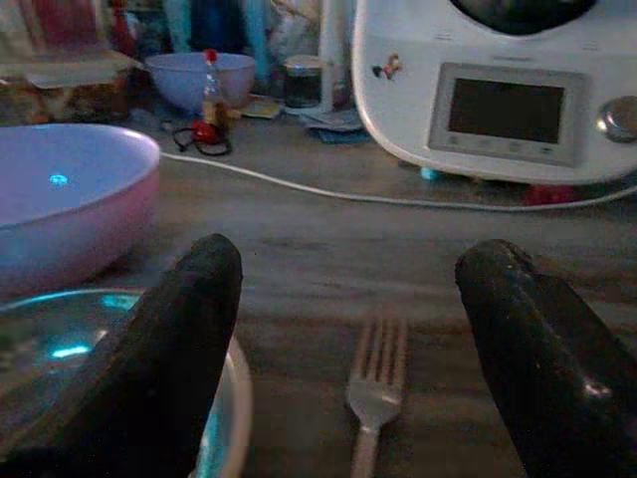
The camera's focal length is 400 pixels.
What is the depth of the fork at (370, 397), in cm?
16.3
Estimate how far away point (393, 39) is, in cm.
36.8
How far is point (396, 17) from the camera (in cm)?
37.1
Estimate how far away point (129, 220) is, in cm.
20.2
